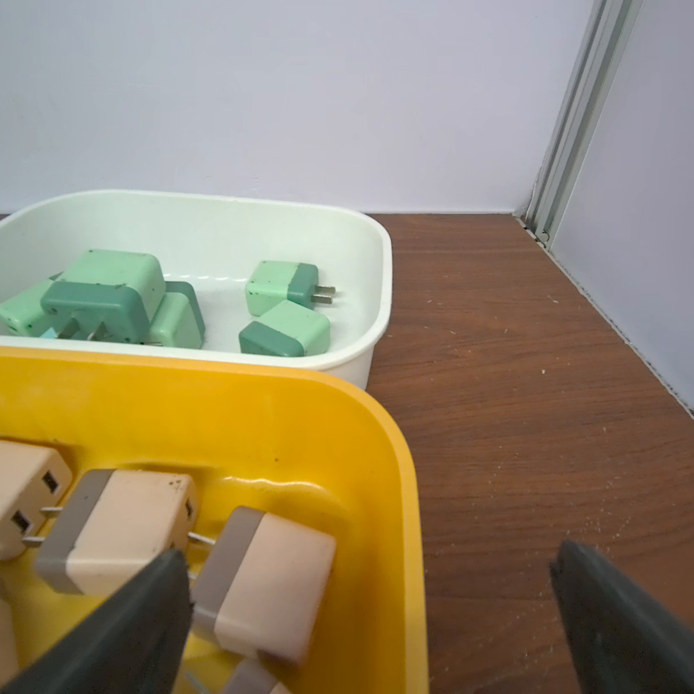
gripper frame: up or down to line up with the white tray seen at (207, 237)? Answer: up
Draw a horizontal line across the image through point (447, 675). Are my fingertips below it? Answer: no
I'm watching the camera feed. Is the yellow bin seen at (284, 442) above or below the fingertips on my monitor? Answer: above
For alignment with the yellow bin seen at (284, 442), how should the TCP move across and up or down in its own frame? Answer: left: 37 millimeters and down: 31 millimeters
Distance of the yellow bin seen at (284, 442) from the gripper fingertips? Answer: 96 millimeters
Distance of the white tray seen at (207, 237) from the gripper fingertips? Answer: 273 millimeters
